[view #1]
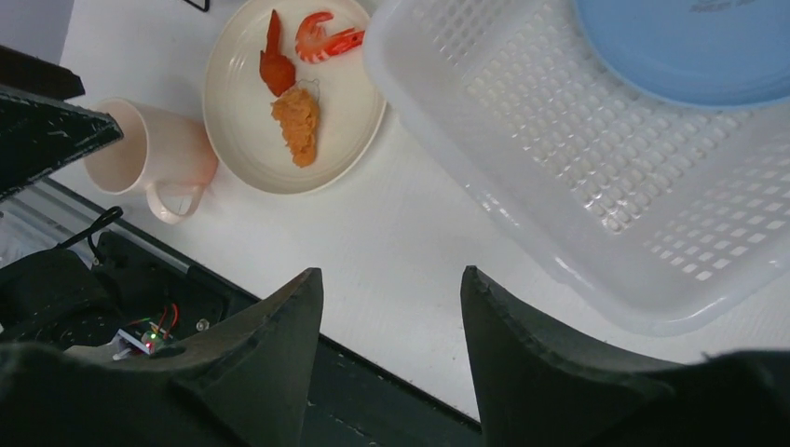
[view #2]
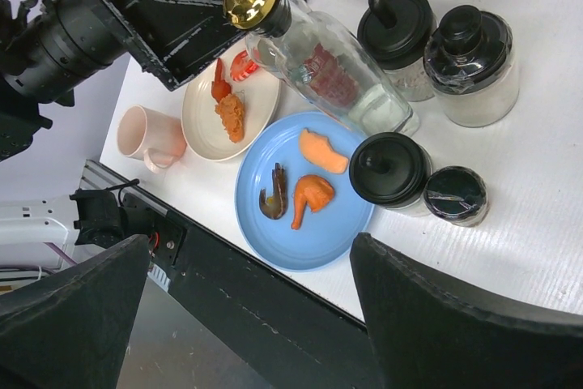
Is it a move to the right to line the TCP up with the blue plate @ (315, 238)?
yes
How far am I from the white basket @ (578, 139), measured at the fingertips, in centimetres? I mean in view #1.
Looks like 23.9 cm.
